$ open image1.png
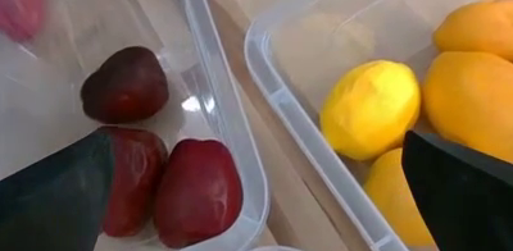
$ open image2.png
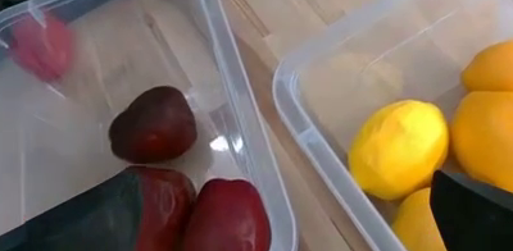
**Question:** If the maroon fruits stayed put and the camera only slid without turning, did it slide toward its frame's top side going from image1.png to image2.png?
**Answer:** Yes

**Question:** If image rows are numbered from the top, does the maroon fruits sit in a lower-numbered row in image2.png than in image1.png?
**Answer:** No

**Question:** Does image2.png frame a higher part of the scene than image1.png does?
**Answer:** Yes

